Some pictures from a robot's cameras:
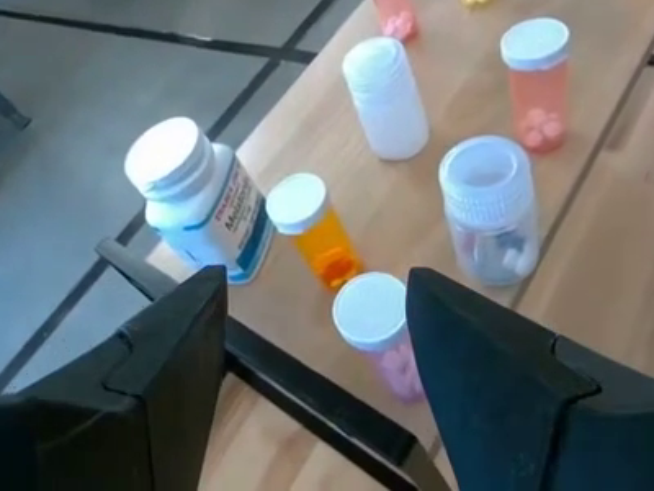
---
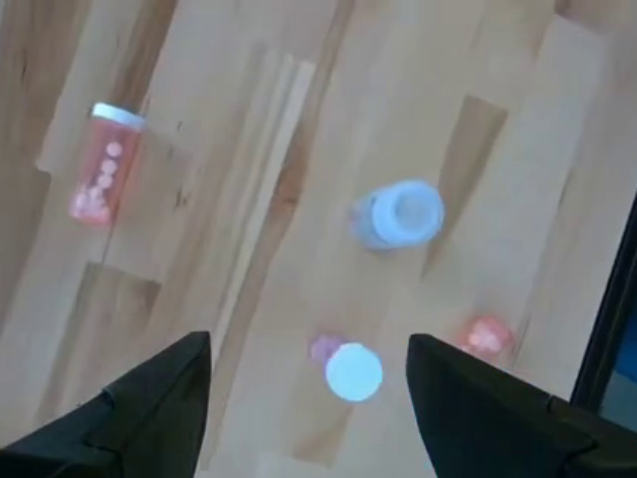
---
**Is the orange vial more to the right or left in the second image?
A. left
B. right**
A. left

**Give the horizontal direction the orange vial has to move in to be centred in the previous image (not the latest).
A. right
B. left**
B. left

